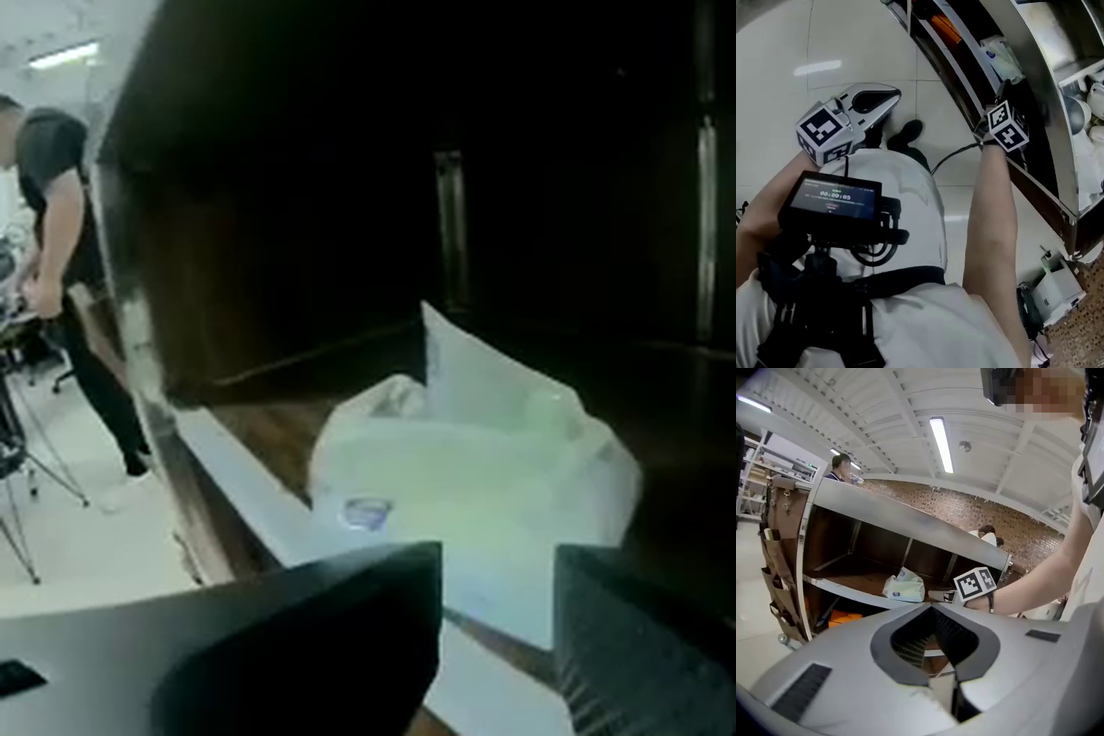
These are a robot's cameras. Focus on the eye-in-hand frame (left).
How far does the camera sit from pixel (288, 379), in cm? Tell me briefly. Pixel (288, 379) lies at roughly 46.8 centimeters from the camera.
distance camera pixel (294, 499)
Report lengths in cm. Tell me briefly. The distance between the lens and pixel (294, 499) is 27.7 centimeters.
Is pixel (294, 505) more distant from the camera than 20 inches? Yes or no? No
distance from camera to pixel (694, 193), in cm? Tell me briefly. Pixel (694, 193) appears at a camera distance of 30.7 centimeters.
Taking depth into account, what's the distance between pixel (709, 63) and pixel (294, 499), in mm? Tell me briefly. A straight line from pixel (709, 63) to pixel (294, 499) would be 432 millimeters long.
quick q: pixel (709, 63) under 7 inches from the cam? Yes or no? No
